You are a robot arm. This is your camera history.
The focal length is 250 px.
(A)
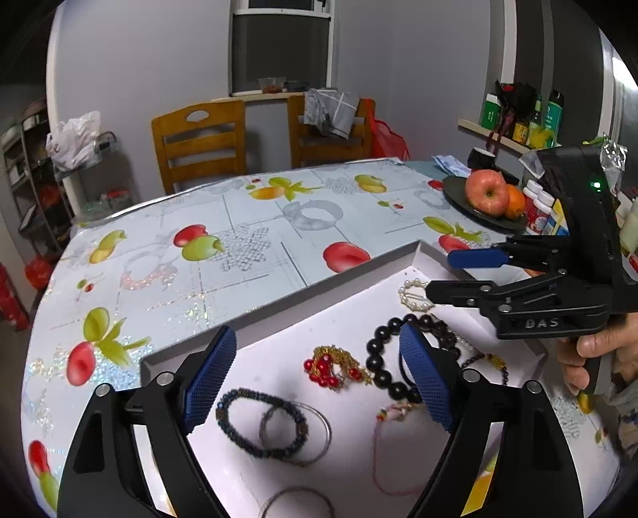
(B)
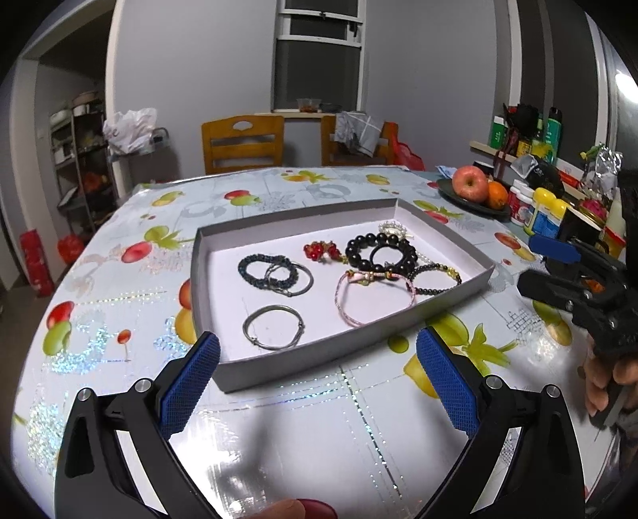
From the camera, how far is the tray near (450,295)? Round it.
Approximately 20 centimetres
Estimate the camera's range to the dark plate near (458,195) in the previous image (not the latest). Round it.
Approximately 41 centimetres
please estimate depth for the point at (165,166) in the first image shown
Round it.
Approximately 85 centimetres
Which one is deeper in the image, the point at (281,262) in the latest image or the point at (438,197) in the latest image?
The point at (438,197) in the latest image
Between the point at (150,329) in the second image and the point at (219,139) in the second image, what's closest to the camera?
The point at (150,329) in the second image
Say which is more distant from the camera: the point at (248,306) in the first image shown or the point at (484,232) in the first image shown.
The point at (484,232) in the first image shown
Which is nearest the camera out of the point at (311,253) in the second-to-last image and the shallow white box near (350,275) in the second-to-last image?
The shallow white box near (350,275) in the second-to-last image
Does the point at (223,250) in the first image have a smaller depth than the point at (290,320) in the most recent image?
Nope
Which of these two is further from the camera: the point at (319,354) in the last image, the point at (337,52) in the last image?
The point at (337,52) in the last image
